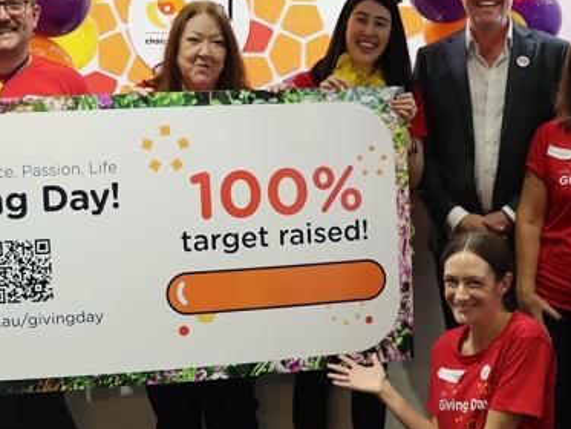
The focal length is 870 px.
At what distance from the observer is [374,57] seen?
2.49 meters

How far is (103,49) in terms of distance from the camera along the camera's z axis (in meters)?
5.61

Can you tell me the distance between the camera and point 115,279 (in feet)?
7.22

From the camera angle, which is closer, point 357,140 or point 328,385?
point 357,140

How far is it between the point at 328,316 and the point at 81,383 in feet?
2.11

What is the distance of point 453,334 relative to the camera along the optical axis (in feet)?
6.41

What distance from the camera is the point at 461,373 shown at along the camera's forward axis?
1.88 meters

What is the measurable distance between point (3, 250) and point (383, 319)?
0.97 metres

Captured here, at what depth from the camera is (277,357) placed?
224cm

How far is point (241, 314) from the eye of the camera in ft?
7.29

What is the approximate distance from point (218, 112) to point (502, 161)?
2.62 feet

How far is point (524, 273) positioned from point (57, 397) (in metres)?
1.40

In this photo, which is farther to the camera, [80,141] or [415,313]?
[415,313]

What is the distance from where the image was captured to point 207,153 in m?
2.20

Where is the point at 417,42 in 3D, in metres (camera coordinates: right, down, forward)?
(0.85, -1.12, 5.60)

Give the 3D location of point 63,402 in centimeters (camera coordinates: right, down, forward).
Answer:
(-69, 58, 275)

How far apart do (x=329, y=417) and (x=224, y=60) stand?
1.25 m

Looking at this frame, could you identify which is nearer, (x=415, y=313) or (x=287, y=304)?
(x=287, y=304)

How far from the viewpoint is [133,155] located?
2.18m

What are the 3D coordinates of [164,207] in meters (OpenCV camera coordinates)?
(-0.30, -0.02, 2.20)

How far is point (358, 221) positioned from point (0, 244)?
90 centimetres
